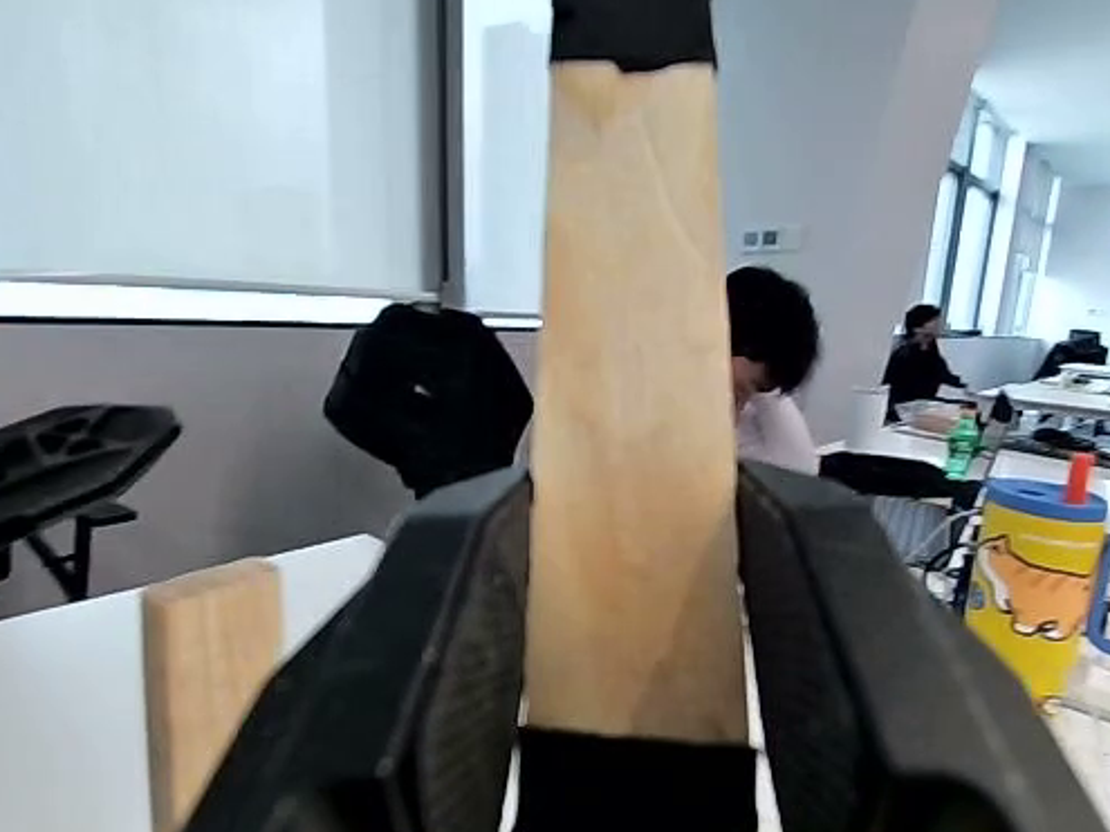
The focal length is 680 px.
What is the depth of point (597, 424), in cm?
9.2
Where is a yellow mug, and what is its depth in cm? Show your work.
Pixel: (1046, 552)
Edge pixels: (1054, 696), (1085, 499)
Apparent span = √((1085 − 1054)² + (696 − 499)²) = 199 px
True span ≈ 15.9 cm
Depth = focal length × true span ÷ apparent span = 680 × 15.9 ÷ 199 = 54.3 cm
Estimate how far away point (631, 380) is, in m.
0.09
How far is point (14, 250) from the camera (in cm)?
144.0
